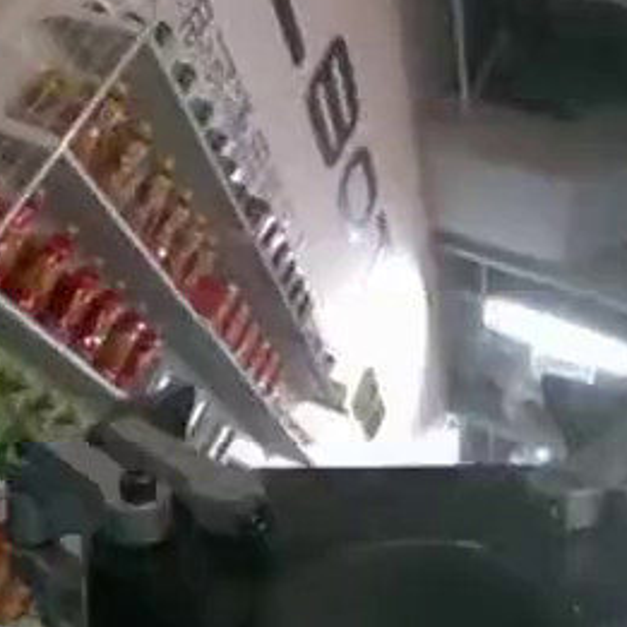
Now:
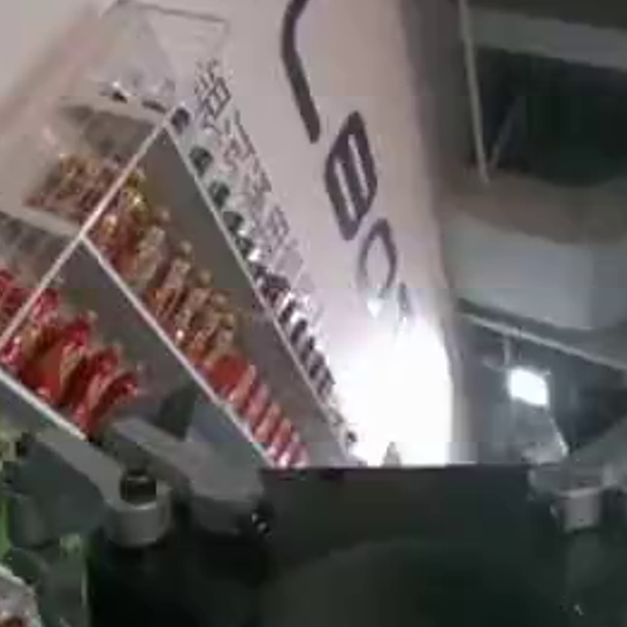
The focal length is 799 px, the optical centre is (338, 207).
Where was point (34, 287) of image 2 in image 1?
[16, 198]
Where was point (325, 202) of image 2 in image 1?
[307, 127]
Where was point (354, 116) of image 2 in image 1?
[338, 40]
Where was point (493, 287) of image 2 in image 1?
[472, 217]
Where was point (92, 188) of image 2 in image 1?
[73, 101]
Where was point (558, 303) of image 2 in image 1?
[535, 235]
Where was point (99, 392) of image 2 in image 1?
[81, 307]
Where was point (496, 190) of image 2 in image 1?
[477, 121]
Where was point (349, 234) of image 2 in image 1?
[331, 160]
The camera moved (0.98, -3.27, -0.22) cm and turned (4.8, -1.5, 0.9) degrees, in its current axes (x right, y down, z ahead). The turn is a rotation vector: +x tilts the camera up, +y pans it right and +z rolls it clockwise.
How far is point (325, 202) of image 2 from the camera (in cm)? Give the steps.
Match in image 1: (307, 127)
Lens distortion: small
Corrected for the turn = (307, 127) rotated by (-4.8, 1.5, -0.9) degrees = (327, 195)
Disparity in y = 195 − 202 = -7 px, too small to triangulate
Depth ≈ 357.8 cm
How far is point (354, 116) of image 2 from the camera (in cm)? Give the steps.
Match in image 1: (338, 40)
Lens distortion: small
Corrected for the turn = (338, 40) rotated by (-4.8, 1.5, -0.9) degrees = (357, 109)
Disparity in y = 109 − 116 = -7 px, too small to triangulate
Depth ≈ 362.3 cm
